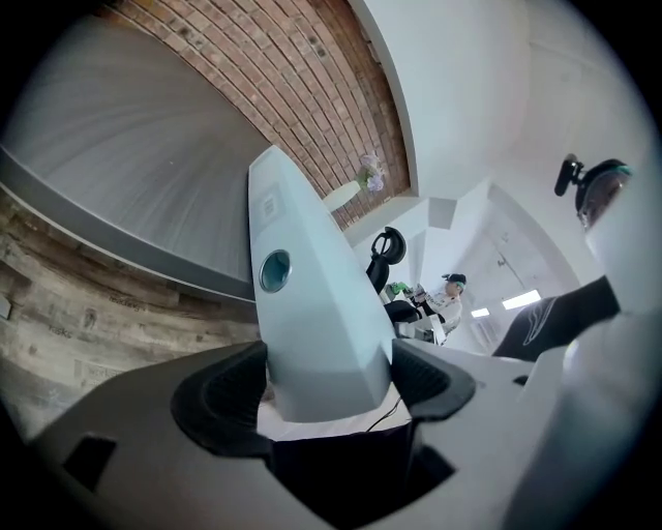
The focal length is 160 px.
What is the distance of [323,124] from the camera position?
24.91 inches

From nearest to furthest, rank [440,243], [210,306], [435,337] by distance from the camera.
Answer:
[435,337] < [210,306] < [440,243]

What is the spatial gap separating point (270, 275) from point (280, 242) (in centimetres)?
2.8

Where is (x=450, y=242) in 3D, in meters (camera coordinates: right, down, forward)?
(1.865, -0.351, 2.077)

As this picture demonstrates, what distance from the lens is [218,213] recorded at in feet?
0.40

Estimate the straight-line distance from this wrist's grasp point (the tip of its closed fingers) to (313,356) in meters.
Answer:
0.03

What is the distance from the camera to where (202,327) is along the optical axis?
2.056 ft

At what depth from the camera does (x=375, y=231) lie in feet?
3.84

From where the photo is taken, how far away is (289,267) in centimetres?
11.3

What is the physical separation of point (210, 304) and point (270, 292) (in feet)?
3.00

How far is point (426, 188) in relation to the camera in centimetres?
104.3

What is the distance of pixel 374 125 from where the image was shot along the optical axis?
0.70 meters

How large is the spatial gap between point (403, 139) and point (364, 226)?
68.6 cm

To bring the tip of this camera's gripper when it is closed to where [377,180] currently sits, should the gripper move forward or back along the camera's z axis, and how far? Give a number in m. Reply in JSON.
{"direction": "forward", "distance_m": 0.473}

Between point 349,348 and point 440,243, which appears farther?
point 440,243

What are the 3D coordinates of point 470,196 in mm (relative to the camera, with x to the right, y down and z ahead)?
(1119, -556, 947)

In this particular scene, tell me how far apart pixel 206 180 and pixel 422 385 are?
9.51 inches

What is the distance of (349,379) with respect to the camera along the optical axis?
0.263 ft

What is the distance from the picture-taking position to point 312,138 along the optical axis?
2.217 feet

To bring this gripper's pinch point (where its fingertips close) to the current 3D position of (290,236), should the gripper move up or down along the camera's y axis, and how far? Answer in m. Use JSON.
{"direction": "up", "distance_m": 0.076}

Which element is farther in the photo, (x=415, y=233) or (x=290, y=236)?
(x=415, y=233)

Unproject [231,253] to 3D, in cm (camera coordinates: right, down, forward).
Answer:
(-8.2, -1.0, 11.6)

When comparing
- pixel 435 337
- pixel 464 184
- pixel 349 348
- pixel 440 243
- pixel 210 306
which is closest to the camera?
pixel 349 348

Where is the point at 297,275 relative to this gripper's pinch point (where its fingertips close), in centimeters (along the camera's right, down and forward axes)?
(-3.2, -4.6, -0.1)

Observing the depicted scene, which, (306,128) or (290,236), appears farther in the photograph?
(306,128)

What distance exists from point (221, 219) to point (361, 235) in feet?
3.83

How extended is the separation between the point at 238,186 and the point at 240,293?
0.14 meters
